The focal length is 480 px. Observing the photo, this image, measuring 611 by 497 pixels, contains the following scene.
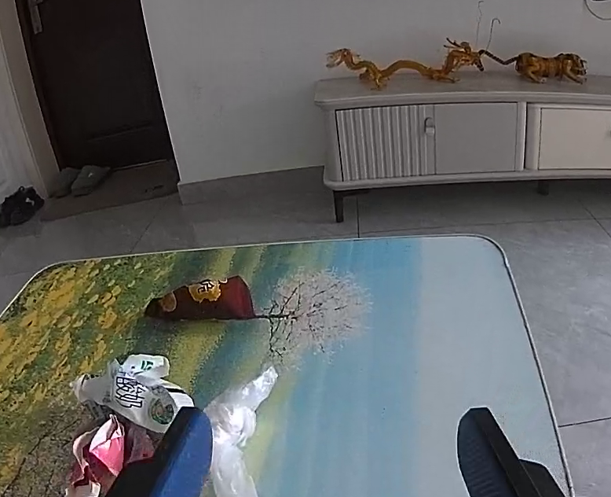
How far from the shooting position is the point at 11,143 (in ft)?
7.373

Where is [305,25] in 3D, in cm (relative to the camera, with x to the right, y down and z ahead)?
(-1.0, -75.9, 152.4)

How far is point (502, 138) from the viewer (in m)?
1.392

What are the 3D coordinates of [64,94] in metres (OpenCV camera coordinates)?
(-1.333, -0.869, 2.342)

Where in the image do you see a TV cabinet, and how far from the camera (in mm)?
(539,136), 1375 mm

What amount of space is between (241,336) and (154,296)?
13.2 cm

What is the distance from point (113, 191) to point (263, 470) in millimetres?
2184

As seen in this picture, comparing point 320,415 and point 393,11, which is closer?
point 320,415

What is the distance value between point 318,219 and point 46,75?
6.081 feet

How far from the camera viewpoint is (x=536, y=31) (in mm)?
1453

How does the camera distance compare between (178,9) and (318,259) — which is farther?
(178,9)

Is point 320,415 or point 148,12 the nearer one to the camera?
point 320,415

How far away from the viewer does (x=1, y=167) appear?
221.3 centimetres

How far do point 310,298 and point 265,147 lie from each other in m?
1.402

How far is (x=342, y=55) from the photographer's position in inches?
56.98

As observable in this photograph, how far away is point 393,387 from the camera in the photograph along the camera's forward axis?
342mm

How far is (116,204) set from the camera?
2095 millimetres

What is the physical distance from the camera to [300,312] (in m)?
0.435

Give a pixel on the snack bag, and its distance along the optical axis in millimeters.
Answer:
[206,299], 427 millimeters
